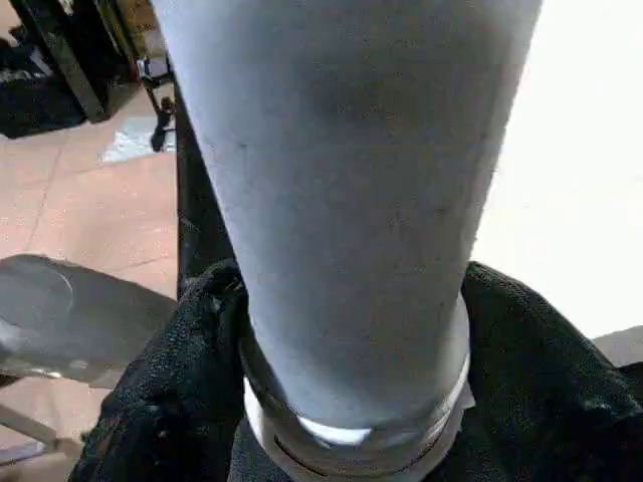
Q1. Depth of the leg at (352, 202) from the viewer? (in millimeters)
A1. 48 mm.

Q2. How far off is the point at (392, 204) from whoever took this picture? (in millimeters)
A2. 49 mm.

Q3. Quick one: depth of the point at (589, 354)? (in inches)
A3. 2.6 in.

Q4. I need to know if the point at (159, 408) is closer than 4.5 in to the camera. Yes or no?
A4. Yes.

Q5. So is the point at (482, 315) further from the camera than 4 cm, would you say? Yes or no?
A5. Yes.

